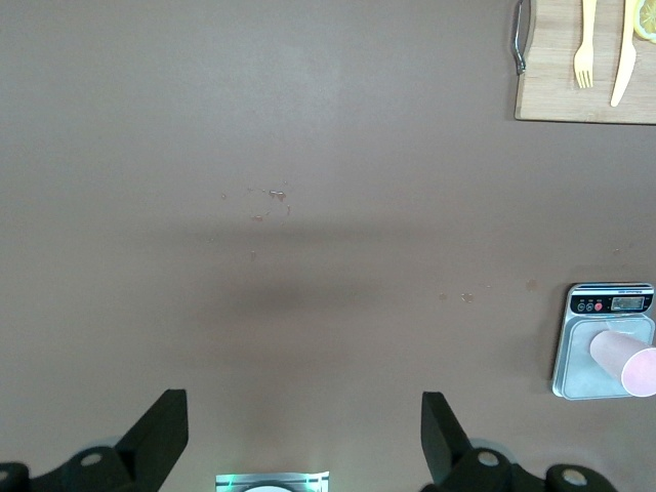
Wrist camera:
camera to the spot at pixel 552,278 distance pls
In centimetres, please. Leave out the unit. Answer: 63.3
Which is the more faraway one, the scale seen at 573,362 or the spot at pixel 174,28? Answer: scale seen at 573,362
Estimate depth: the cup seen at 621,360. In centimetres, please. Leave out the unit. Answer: 55.6
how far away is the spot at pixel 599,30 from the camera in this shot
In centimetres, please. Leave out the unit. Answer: 53.5
